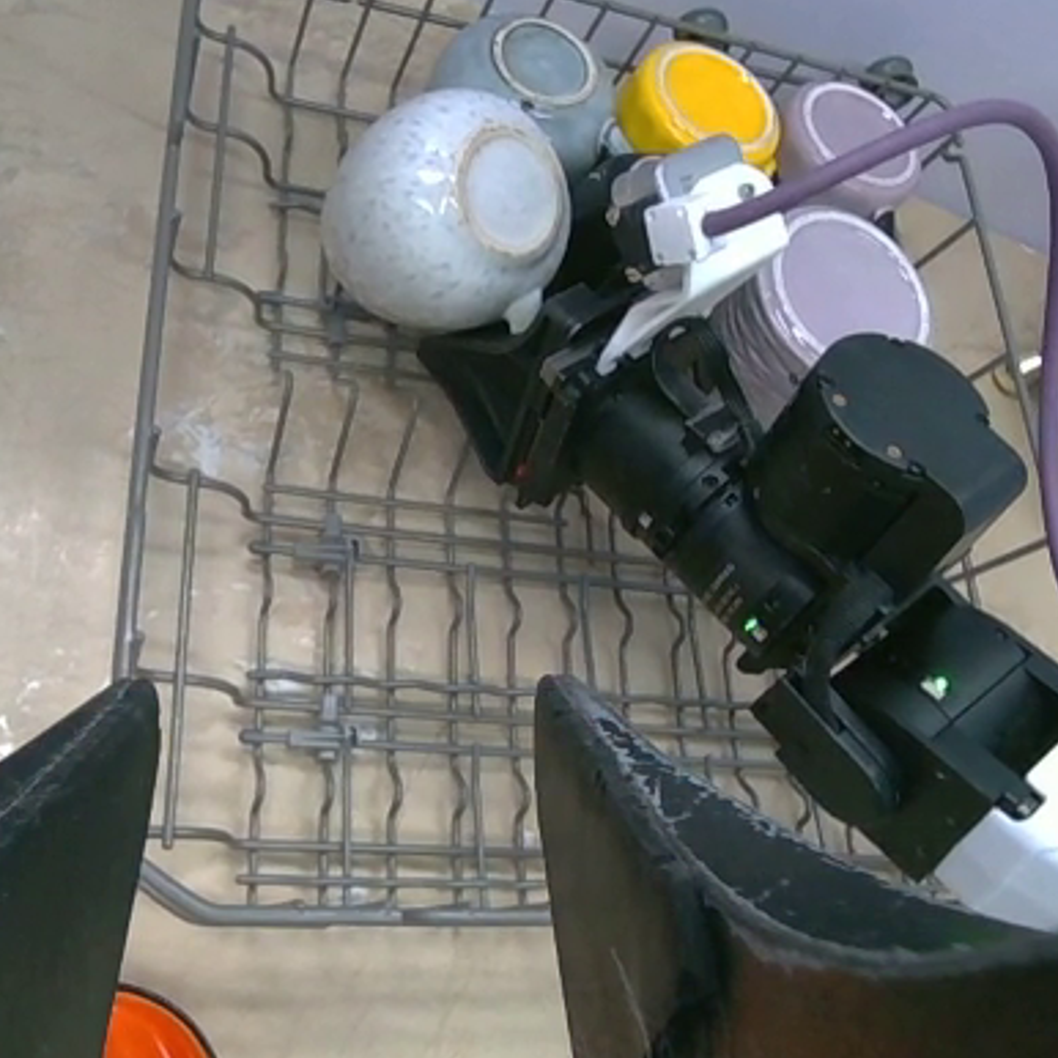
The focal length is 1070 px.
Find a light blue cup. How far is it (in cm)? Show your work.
Pixel: (522, 58)
Opposite edges: (458, 33), (608, 130)
Apparent size = √((608 - 458)² + (130 - 33)²) = 179 px
Actual size ≈ 8.6 cm
Distance = focal length × actual size / apparent size = 1070 × 8.6 / 179 = 51.4 cm
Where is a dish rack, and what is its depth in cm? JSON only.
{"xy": [346, 618], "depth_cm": 47.8}
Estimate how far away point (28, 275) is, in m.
0.49
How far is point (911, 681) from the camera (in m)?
0.35
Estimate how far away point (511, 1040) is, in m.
0.44
